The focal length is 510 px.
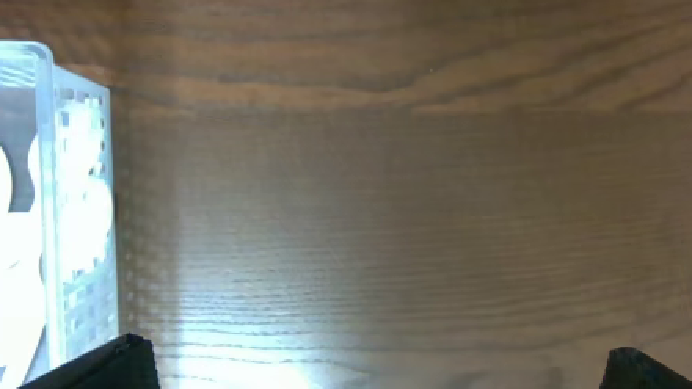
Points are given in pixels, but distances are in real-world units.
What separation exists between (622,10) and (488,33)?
9.3 cm

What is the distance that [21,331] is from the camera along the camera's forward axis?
0.334m

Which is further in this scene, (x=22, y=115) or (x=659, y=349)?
(x=659, y=349)

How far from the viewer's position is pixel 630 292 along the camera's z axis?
0.347 m

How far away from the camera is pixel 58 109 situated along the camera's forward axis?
25.8 centimetres

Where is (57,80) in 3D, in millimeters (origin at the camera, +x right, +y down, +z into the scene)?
(-144, -57, 262)

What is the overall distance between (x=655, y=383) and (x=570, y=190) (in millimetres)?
286

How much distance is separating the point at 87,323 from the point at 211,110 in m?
0.148

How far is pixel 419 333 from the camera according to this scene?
348 mm

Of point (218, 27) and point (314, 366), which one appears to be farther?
point (314, 366)

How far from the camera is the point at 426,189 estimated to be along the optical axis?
0.338 metres

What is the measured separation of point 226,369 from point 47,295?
13.5 cm

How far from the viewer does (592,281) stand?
1.136 ft

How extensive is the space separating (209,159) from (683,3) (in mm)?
333

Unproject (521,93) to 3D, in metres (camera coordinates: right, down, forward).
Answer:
(0.118, -0.067, 0.333)

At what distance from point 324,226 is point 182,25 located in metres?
0.156

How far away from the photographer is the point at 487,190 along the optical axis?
1.112 feet

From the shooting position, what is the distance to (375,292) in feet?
1.131

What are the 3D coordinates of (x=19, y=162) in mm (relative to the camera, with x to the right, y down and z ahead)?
(-204, -20, 330)

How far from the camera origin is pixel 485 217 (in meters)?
0.341
